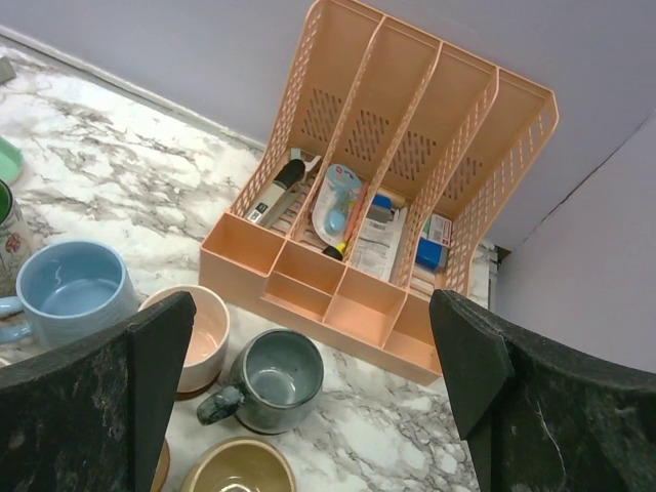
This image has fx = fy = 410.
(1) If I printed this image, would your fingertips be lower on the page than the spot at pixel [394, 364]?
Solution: no
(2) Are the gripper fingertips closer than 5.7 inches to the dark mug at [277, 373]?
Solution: no
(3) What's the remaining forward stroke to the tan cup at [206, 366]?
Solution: 0.078 metres
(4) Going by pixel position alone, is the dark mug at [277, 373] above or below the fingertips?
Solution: below
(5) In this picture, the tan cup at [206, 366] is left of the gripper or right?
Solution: left
